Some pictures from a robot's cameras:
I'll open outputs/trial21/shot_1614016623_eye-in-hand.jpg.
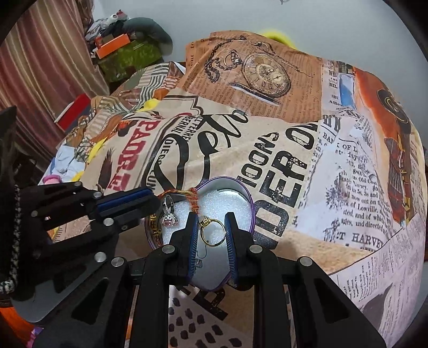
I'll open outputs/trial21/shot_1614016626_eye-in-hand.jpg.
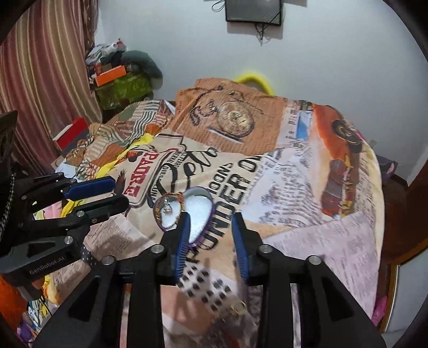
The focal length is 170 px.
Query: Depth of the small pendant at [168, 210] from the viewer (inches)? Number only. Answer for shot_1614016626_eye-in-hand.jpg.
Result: 10.4
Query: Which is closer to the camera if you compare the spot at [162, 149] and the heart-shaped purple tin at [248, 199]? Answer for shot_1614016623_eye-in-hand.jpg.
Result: heart-shaped purple tin at [248, 199]
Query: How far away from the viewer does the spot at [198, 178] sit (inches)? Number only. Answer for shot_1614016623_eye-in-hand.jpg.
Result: 7.3
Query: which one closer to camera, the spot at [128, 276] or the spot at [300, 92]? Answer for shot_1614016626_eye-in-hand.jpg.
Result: spot at [128, 276]
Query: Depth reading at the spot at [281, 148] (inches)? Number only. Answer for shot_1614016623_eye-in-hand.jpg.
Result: 7.1
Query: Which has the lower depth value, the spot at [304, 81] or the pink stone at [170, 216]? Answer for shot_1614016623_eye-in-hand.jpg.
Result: pink stone at [170, 216]
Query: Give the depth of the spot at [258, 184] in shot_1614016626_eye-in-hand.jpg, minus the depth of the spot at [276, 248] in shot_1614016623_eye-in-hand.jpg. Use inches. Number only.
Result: 6.7
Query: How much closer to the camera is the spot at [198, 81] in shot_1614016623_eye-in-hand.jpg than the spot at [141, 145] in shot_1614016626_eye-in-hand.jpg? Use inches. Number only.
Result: 3.2
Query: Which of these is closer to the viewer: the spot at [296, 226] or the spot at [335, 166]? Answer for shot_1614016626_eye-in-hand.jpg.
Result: spot at [296, 226]
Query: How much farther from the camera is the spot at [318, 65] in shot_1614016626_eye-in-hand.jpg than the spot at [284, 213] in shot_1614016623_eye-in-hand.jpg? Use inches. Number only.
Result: 25.1
